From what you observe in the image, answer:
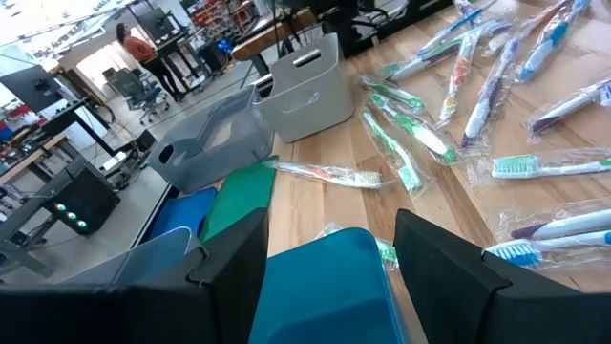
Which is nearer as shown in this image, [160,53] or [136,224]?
[136,224]

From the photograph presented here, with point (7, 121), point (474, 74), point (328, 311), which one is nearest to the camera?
point (328, 311)

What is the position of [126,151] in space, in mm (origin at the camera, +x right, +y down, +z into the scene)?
(-2515, -324, 4254)

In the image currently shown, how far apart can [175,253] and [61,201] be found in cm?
343.9

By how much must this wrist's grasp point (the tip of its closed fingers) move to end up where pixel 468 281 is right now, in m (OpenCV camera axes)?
(0.024, 0.004, -0.043)

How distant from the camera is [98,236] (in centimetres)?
299.6

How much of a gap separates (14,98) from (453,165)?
4.498 m

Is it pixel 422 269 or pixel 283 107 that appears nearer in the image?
pixel 422 269

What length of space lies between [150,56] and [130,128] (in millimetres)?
1091

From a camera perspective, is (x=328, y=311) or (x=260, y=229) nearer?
(x=260, y=229)

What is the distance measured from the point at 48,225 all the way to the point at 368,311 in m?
4.001

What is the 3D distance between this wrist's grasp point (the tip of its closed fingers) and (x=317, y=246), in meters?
0.091

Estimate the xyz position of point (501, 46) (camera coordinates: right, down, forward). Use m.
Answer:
(0.257, -0.170, 0.405)

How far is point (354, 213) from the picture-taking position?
1.015ft

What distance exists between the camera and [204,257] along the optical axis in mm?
70

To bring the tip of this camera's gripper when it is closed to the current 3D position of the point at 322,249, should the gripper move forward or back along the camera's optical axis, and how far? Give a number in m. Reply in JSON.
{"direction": "forward", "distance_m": 0.089}

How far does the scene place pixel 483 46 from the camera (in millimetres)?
434

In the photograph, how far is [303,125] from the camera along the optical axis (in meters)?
0.467

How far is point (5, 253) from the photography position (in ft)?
8.985

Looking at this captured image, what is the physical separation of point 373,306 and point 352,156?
0.199 metres

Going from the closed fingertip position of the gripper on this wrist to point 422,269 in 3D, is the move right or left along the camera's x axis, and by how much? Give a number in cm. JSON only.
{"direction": "right", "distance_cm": 2.2}

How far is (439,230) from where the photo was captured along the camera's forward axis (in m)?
0.089

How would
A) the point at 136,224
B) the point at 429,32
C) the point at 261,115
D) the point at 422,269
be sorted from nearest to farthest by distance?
the point at 422,269, the point at 261,115, the point at 429,32, the point at 136,224

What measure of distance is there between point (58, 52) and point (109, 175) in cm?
176.1

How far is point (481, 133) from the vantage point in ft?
1.014

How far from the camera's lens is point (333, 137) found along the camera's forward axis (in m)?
0.443

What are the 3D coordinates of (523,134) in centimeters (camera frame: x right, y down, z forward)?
(19.9, -3.7, 28.2)
